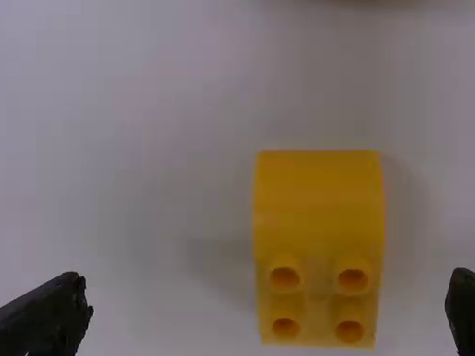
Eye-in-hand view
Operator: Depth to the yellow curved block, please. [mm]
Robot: 85 millimetres
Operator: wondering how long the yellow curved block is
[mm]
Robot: 51 millimetres
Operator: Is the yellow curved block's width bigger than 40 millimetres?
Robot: no
